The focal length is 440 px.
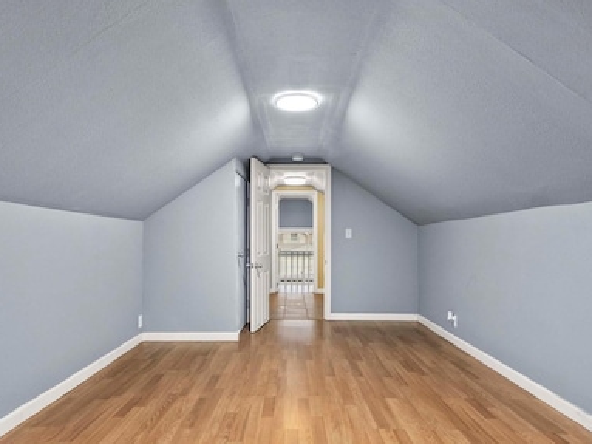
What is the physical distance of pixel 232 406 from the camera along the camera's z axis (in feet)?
9.44

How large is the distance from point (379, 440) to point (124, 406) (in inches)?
67.7

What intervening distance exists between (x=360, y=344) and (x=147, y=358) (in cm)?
223

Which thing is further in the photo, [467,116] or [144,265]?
[144,265]

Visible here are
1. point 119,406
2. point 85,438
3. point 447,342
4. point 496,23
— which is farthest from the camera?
point 447,342

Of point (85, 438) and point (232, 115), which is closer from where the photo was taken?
point (85, 438)

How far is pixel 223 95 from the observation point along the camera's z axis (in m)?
3.16

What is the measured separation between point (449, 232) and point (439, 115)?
255cm

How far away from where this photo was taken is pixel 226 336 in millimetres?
4790

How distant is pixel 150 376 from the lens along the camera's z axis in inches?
138

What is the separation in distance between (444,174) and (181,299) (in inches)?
119

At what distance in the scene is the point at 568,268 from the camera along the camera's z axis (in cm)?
284

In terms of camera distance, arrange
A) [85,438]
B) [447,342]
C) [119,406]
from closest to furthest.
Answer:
[85,438], [119,406], [447,342]

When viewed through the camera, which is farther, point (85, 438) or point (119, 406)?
point (119, 406)

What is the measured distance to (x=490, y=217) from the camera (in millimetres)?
4026

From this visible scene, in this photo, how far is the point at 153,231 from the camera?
15.9 feet

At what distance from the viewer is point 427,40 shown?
2.21 metres

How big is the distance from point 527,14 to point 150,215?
4067 millimetres

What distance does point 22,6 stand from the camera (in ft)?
4.95

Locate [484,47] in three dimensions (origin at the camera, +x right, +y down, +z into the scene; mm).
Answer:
(821, -753, 1987)

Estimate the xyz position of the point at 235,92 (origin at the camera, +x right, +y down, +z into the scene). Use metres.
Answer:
(-0.45, -0.93, 3.26)

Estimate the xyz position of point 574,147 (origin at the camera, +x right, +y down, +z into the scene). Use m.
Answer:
(1.38, -0.36, 2.23)

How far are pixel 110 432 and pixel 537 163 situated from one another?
295 centimetres
